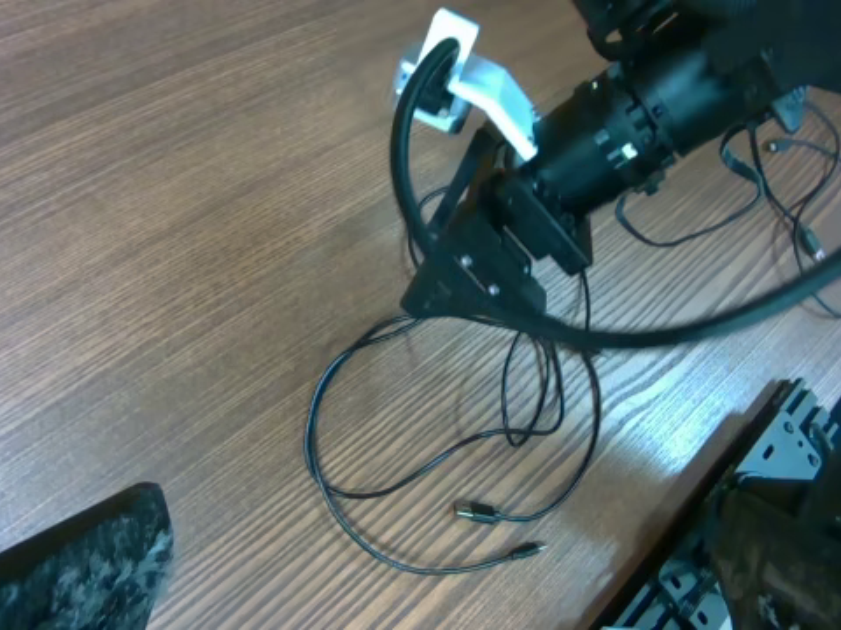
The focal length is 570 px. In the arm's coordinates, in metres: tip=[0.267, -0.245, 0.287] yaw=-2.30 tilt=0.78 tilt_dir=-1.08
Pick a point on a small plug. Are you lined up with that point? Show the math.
Small plug: pixel (473, 510)
Going straight down, the gripper lands at: (298, 478)
Gap right in the picture: about 0.124 m
Gap up in the picture: about -0.020 m
Picture right, in the arm's axes = (cos(yaw), sin(yaw)) = (cos(-2.30), sin(-2.30)) = (-0.666, -0.746)
Picture up, in the arm's axes = (-sin(yaw), cos(yaw)) = (0.746, -0.666)
Move = gap right * picture right + gap up * picture up = 0.124 * (-0.666, -0.746) + (-0.020) * (0.746, -0.666) = (-0.098, -0.079) m
Goal = tip + move = (0.267, -0.245) + (-0.098, -0.079) = (0.169, -0.324) m
Length of the move = sqrt((-0.098)^2 + (-0.079)^2) = 0.126 m
Lined up (within 0.02 m)? 0.126 >= 0.02, so no
